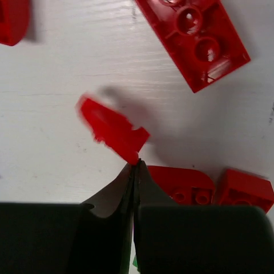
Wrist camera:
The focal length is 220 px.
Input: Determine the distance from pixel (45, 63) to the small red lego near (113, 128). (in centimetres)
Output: roughly 7.5 cm
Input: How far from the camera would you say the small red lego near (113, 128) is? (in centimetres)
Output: roughly 13.2 cm
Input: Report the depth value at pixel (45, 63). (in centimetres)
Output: roughly 16.0 cm
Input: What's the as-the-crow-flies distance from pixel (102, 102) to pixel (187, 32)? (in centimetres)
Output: roughly 8.0 cm
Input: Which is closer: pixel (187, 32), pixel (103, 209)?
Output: pixel (103, 209)
